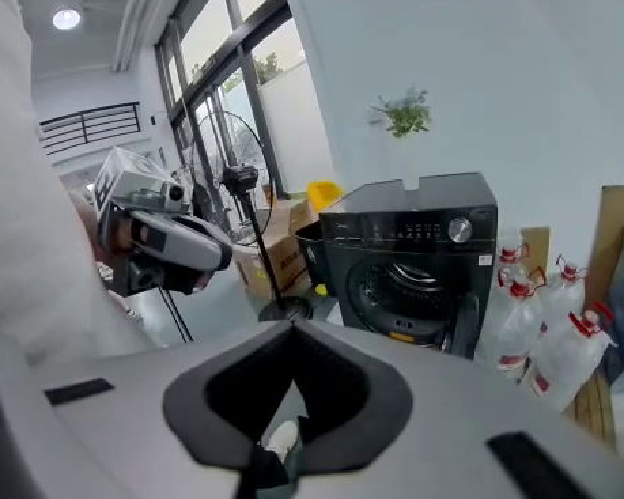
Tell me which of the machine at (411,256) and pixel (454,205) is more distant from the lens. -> the machine at (411,256)
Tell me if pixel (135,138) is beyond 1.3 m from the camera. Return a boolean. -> true
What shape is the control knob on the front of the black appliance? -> Round
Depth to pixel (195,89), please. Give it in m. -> approximately 2.11 m
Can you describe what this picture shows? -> A wide-angle view past a gripper's dark jaws shows a bright room with a black front-loading washing machine, clear plastic jugs with red caps, a standing fan, cardboard boxes and tall windows, with another gripper-like device on the left.
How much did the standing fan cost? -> I can't tell the fan's price from the photo.
